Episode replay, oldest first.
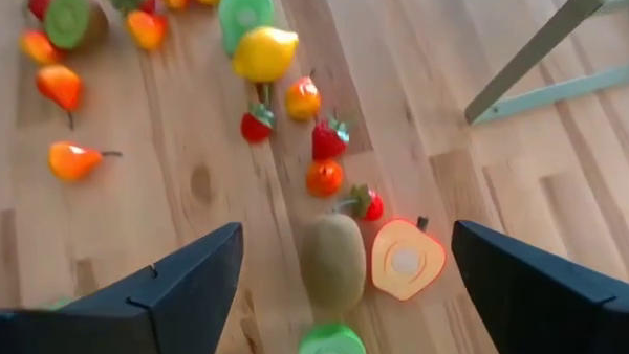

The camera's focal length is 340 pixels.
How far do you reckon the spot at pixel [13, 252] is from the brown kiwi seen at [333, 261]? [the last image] ~263 millimetres.
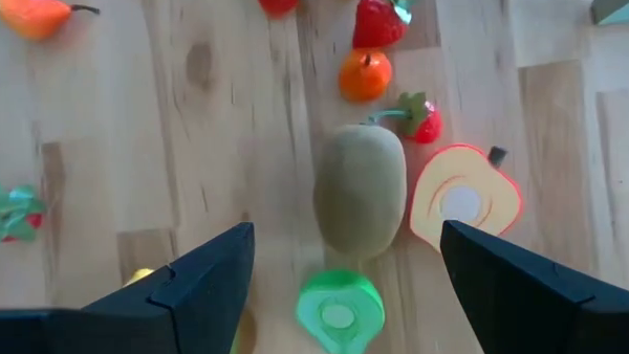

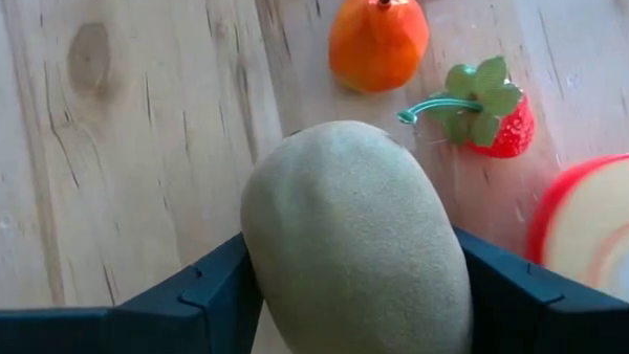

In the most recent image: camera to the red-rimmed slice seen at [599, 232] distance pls ~78 millimetres.
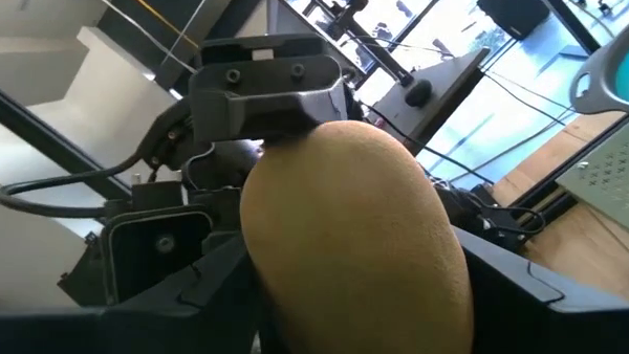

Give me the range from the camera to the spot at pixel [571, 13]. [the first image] ~178 millimetres.
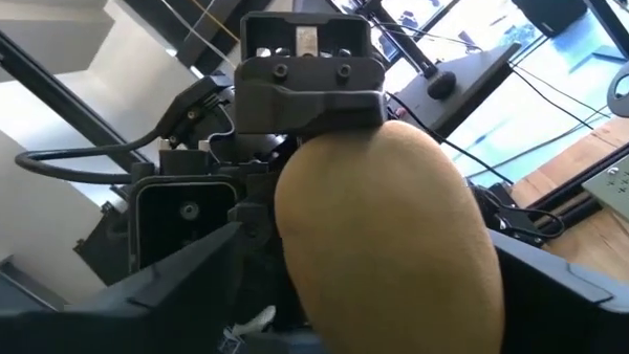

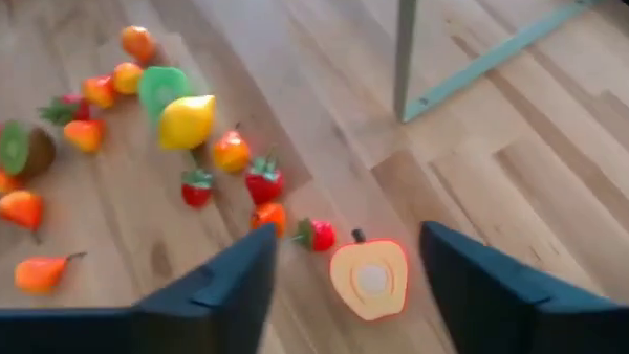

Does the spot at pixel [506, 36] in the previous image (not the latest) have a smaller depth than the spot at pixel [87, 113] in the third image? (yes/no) No.
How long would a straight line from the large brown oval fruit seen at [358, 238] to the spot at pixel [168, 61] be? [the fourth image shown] ~3765 millimetres.
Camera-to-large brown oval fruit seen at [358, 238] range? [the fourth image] ~73 millimetres.
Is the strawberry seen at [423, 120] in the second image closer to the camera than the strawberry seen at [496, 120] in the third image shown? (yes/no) No.
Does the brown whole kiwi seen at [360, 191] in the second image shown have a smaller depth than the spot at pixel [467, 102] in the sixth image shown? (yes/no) Yes.
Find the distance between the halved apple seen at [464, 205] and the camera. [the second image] ~176 millimetres.
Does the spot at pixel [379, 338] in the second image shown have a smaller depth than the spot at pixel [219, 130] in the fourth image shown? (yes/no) No.
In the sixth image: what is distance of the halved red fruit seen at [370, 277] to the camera ~237 millimetres.
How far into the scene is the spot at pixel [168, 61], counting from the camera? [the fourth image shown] ~3349 millimetres.
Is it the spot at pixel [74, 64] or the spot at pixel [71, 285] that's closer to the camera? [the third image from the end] The spot at pixel [71, 285].
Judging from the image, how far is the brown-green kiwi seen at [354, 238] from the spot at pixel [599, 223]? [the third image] ~59 millimetres.
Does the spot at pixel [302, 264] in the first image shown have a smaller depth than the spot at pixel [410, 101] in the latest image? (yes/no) Yes.
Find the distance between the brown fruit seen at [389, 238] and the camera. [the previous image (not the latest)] ~73 millimetres.
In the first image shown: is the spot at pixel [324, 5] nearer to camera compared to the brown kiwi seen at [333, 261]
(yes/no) No.
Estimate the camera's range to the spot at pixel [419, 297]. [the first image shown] ~276 millimetres.
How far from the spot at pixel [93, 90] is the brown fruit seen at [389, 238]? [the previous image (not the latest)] ~3846 millimetres.
